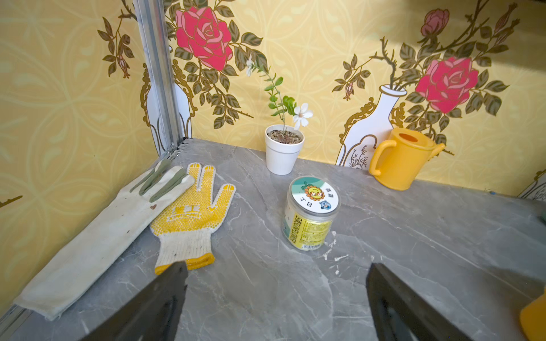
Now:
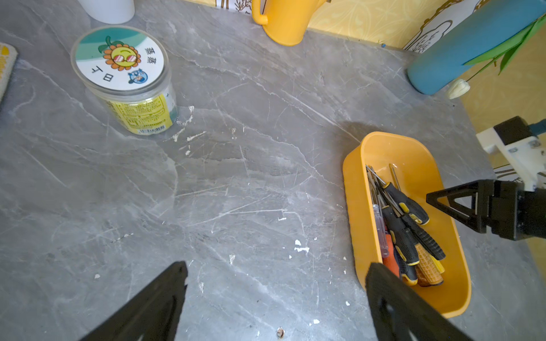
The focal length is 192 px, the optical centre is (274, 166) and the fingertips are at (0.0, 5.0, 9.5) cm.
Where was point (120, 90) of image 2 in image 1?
[316, 212]
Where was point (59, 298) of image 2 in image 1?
out of view
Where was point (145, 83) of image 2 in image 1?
[330, 209]
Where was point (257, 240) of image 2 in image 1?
out of view
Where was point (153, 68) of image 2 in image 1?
[332, 200]
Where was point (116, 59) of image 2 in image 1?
[311, 193]
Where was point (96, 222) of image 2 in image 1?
[271, 327]
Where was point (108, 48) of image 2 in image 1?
[306, 187]
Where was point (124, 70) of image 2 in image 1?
[316, 200]
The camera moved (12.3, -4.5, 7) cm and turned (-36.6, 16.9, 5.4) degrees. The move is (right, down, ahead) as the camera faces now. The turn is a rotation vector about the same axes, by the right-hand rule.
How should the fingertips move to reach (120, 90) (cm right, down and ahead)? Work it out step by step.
Match in image 1: (316, 212)
Lens distortion: small
Without the rotation = (316, 212) rotated by (36.6, -16.9, -5.4) degrees = (256, 82)
Disparity in x = 256 - 120 = 136 px
Pixels from centre = 256 - 274 = -18 px
Depth = (focal length * move right - pixels from centre * move ahead) / disparity = (192 * 12.3 - (-18) * 7) / 136 = (2361.6 - (-126)) / 136 = 2487.6 / 136 = 18.3 cm
Right of the camera: about -14.7 cm
Down from the camera: about -6.8 cm
From the fingertips = (right, down, depth) - fingertips = (-14.7, -6.8, 18.3) - (0.0, 5.0, 9.5) = (-14.7, -11.8, 8.8) cm
Between the fingers? no
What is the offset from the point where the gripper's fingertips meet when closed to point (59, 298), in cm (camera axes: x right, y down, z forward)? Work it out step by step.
Match in image 1: out of view, so can't triangulate
Estimated depth: about 18.3 cm
Right of the camera: about -20.6 cm
Down from the camera: about 11.9 cm
From the fingertips = (right, down, depth) - fingertips = (-20.6, 11.9, 18.3) - (0.0, 5.0, 9.5) = (-20.6, 6.9, 8.8) cm
Between the fingers? no
